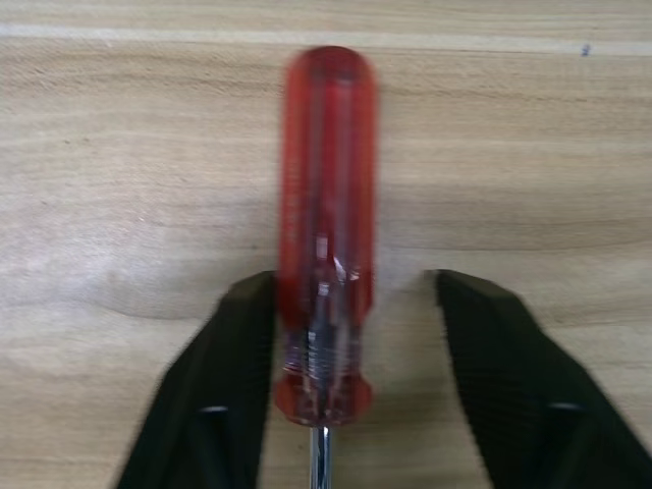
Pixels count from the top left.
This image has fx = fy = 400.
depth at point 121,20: 4.1 inches.
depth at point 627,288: 4.3 inches.
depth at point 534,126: 4.4 inches.
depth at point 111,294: 4.0 inches.
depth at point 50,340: 3.9 inches.
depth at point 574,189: 4.3 inches.
